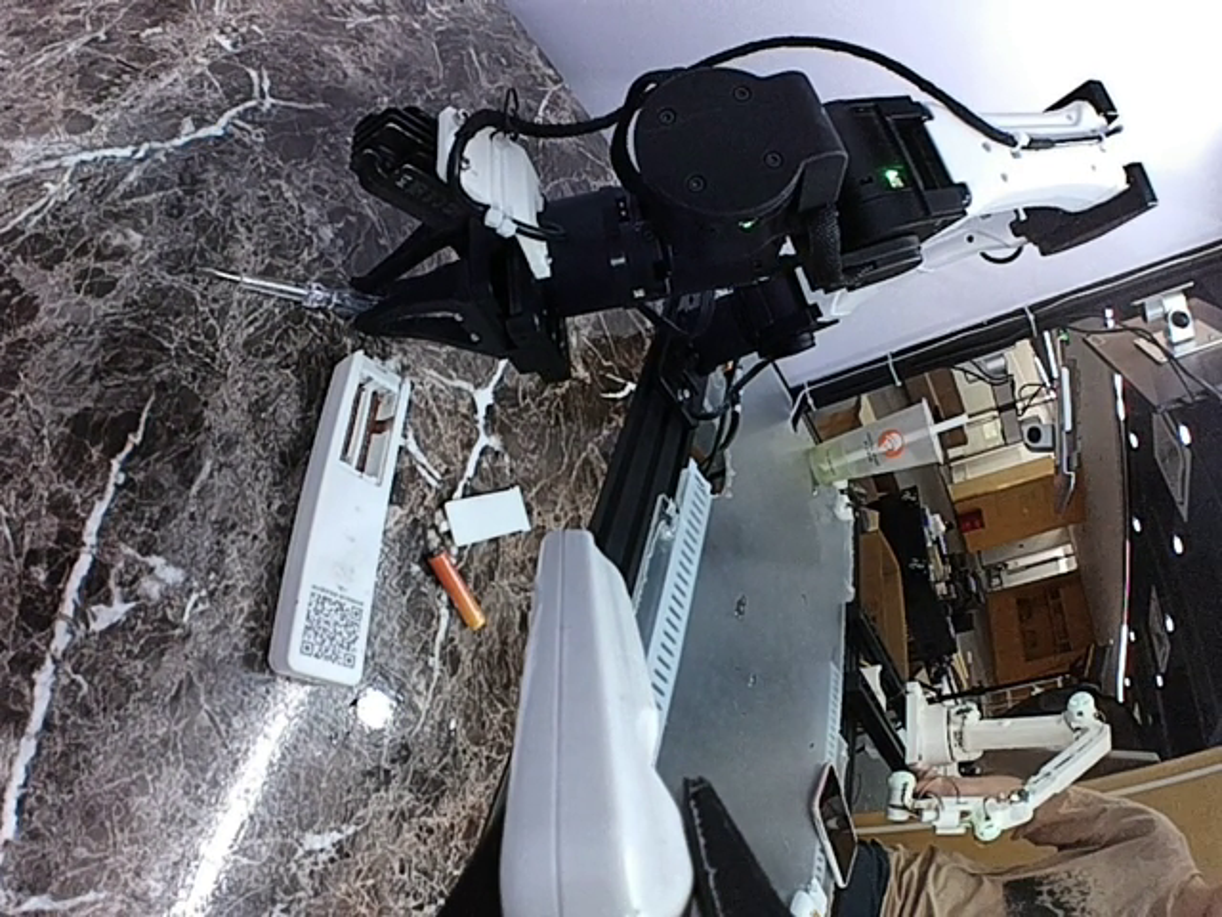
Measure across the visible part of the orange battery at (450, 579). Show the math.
Actual span ≈ 4.6 cm
Edges: (433, 550), (480, 627)
Span in pixels = sqrt((480 - 433)^2 + (627 - 550)^2) = 90 px
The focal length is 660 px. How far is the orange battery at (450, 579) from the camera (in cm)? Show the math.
Distance from the camera = focal length * actual span / span in pixels = 660 * 4.6 / 90 = 33.7 cm
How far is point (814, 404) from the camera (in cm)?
88.5
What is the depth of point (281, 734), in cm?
22.6
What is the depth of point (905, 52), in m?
0.56
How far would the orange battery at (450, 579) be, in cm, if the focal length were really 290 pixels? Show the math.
Distance from the camera = focal length * actual span / span in pixels = 290 * 4.6 / 90 = 14.8 cm
